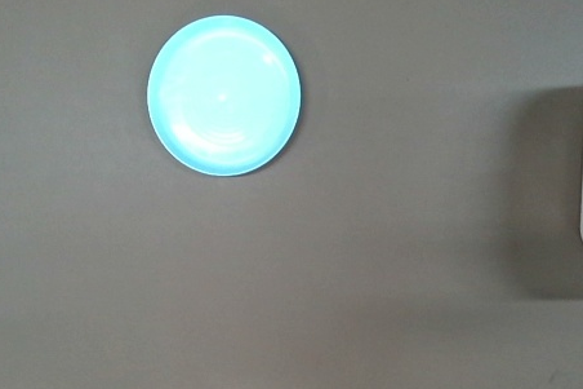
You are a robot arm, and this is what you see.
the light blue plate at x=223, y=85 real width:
18.4 cm
